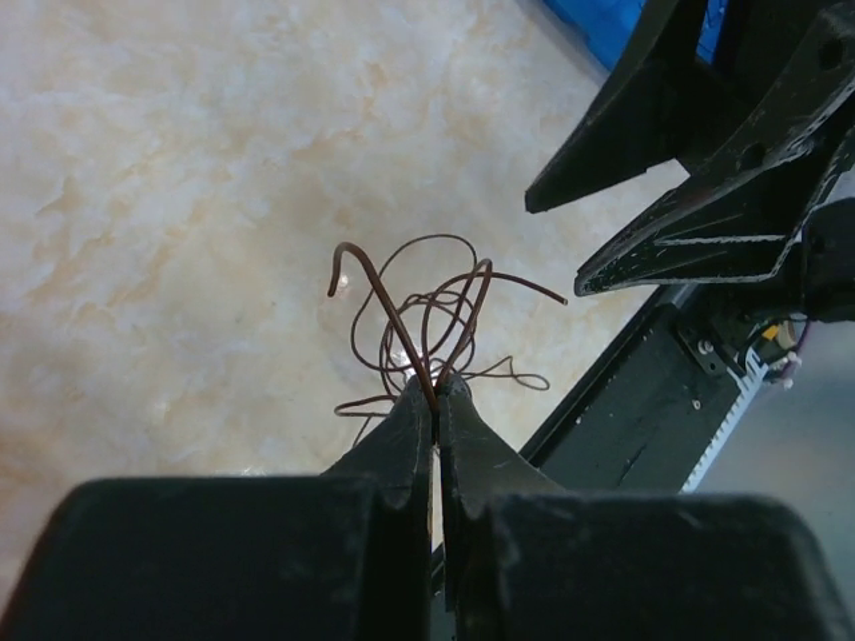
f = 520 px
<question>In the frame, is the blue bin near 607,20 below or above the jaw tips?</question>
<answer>above</answer>
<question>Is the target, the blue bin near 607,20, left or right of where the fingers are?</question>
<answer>right</answer>
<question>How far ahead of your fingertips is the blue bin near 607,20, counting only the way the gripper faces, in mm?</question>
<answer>376 millimeters</answer>
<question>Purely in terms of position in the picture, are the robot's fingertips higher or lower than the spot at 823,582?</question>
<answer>higher</answer>
